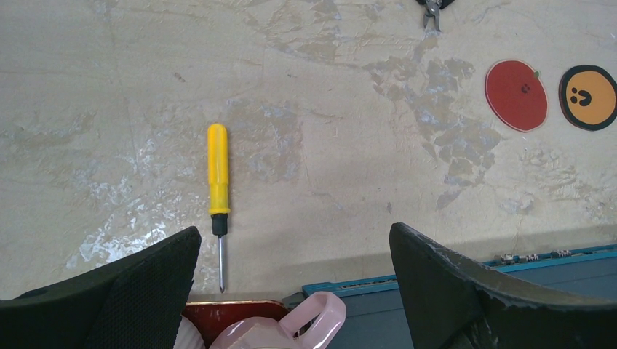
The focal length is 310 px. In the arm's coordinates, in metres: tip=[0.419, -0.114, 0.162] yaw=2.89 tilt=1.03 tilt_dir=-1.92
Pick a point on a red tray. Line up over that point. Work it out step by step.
Red tray: at (233, 315)
Spot straight below the gripper: (276, 234)
Error right in the image ≈ -0.035 m
Error up in the image ≈ -0.068 m
Image right, in the arm's axes = (cos(yaw), sin(yaw)) = (cos(2.89), sin(2.89)) = (-0.969, 0.249)
Image up, in the arm's axes = (-sin(yaw), cos(yaw)) = (-0.249, -0.969)
Move = error right × image right + error up × image up = -0.035 × (-0.969, 0.249) + (-0.068) × (-0.249, -0.969) = (0.051, 0.057) m
Goal = tip + move = (0.419, -0.114) + (0.051, 0.057) = (0.470, -0.057) m
Distance to move = √(0.051² + 0.057²) = 0.076 m
Already lined up (within 0.02 m)? 0.076 ≥ 0.02, so no
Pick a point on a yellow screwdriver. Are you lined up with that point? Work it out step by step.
Yellow screwdriver: at (217, 182)
Spot straight below the gripper: (276, 234)
Error right in the image ≈ -0.053 m
Error up in the image ≈ 0.043 m
Image right, in the arm's axes = (cos(yaw), sin(yaw)) = (cos(2.89), sin(2.89)) = (-0.969, 0.249)
Image up, in the arm's axes = (-sin(yaw), cos(yaw)) = (-0.249, -0.969)
Move = error right × image right + error up × image up = -0.053 × (-0.969, 0.249) + 0.043 × (-0.249, -0.969) = (0.041, -0.055) m
Goal = tip + move = (0.419, -0.114) + (0.041, -0.055) = (0.460, -0.169) m
Distance to move = √(0.041² + (-0.055)²) = 0.069 m
Lined up (within 0.02 m)? 0.069 ≥ 0.02, so no
